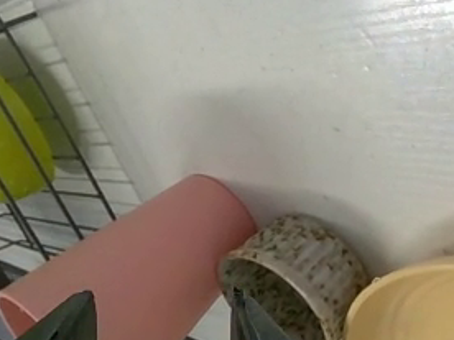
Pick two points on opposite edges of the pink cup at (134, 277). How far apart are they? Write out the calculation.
Actual span ≈ 7.0 cm
Endpoints: (94, 234), (187, 334)
Apparent span = sqrt((187 - 94)^2 + (334 - 234)^2) = 137 px
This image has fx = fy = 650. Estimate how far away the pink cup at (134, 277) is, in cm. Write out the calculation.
Depth = focal length * actual span / apparent span = 650 * 7.0 / 137 = 33.2 cm
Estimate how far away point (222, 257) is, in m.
0.324
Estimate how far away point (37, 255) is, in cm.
70.0
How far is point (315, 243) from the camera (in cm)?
30.2
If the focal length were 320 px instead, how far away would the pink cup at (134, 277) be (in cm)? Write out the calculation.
Depth = focal length * actual span / apparent span = 320 * 7.0 / 137 = 16.4 cm
